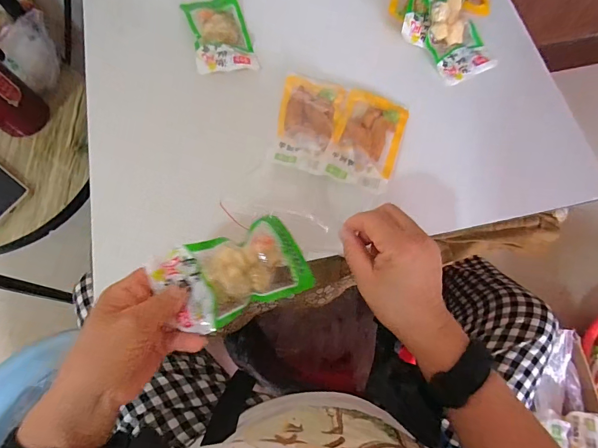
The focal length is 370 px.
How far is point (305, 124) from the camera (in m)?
0.449
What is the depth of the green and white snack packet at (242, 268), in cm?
31.9
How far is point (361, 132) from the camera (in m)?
0.443
